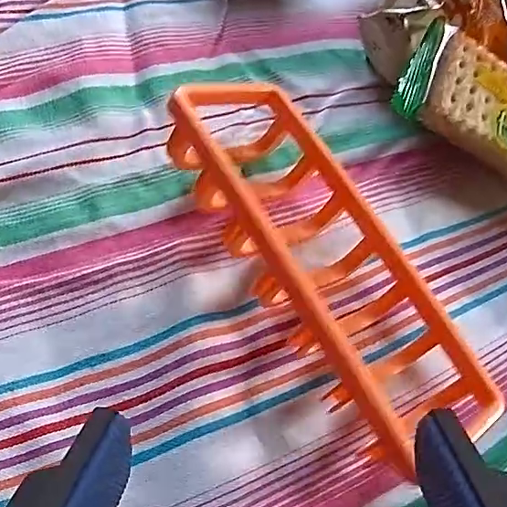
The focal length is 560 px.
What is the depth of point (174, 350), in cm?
16.2
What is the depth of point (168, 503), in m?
0.140
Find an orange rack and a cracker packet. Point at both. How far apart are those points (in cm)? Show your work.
Orange rack: at (225, 187), depth ~ 16.5 cm
Cracker packet: at (458, 89), depth ~ 20.9 cm
Gap across the image ~ 10.1 cm
Depth gap = 20.9 - 16.5 = 4.4 cm
Distance = sqrt(gap across the image**2 + depth gap**2) = sqrt(10.1**2 + 4.4**2) = 11.0 cm
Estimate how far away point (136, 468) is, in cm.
14.3
